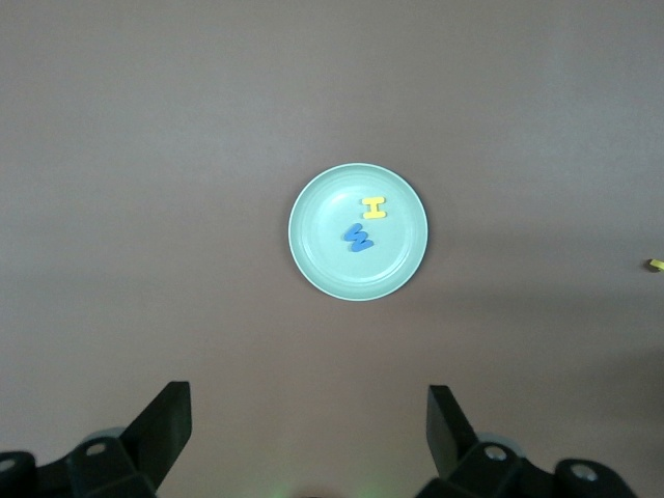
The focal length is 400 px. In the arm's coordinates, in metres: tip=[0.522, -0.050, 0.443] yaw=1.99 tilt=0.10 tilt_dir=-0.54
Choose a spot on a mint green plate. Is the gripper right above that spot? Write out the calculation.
Mint green plate: at (351, 270)
Spot straight below the gripper: (353, 251)
Gap right in the image ≈ -0.004 m
Gap up in the image ≈ -0.028 m
Image right, in the arm's axes = (cos(yaw), sin(yaw)) = (cos(1.99), sin(1.99)) = (-0.407, 0.913)
Image up, in the arm's axes = (-sin(yaw), cos(yaw)) = (-0.913, -0.407)
Move = gap right · image right + gap up · image up = -0.004 · (-0.407, 0.913) + (-0.028) · (-0.913, -0.407) = (0.027, 0.008) m
Goal = tip + move = (0.522, -0.050) + (0.027, 0.008) = (0.549, -0.042) m
Distance to move = √(0.027² + 0.008²) = 0.028 m
Lined up (within 0.02 m)? 0.028 ≥ 0.02, so no
